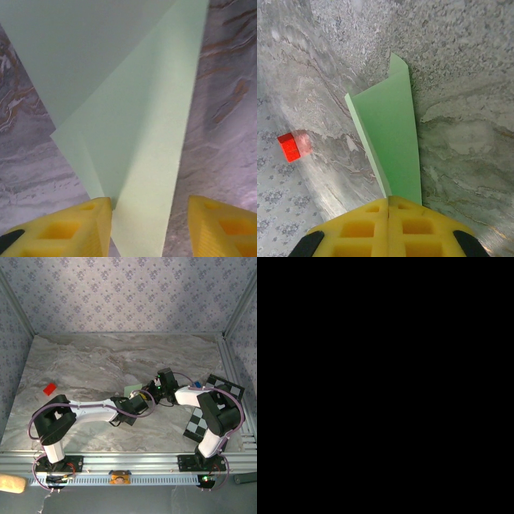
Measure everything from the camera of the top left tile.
1. The folded green paper near column 132, row 107 is the target. How far do I shift sideways and vertically to align in millimetres?
Left 8 millimetres, up 36 millimetres.
2. Going 64 millimetres along the direction the fingers point: short of the folded green paper near column 132, row 107 still? (Y/N)
N.
